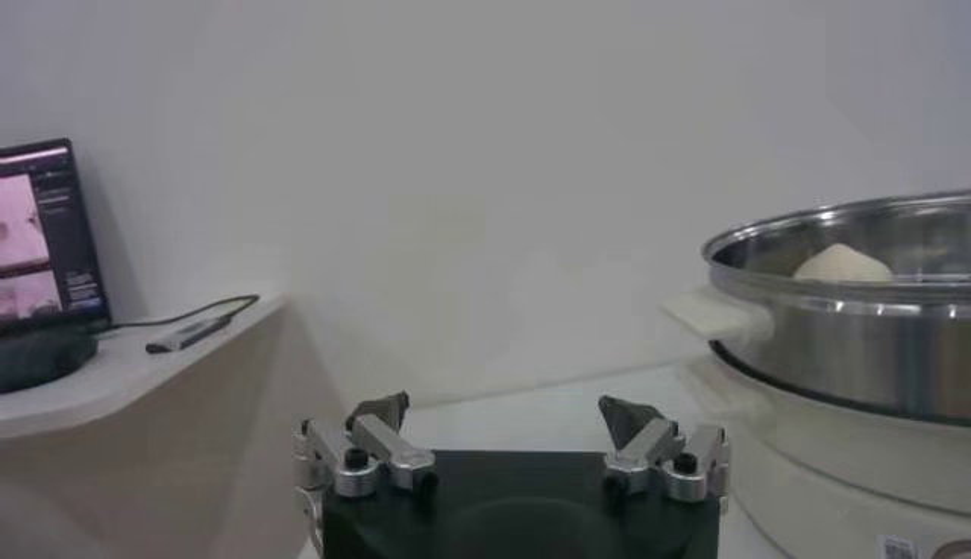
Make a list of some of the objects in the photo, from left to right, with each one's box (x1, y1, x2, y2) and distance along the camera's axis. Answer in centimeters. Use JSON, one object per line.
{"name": "black round object", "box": [0, 330, 99, 393], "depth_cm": 45.9}
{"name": "white electric steamer pot", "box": [665, 193, 971, 559], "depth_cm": 27.6}
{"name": "stainless steel steamer basket", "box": [702, 191, 971, 425], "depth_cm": 25.1}
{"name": "white steamed bun", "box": [793, 243, 894, 283], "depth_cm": 40.7}

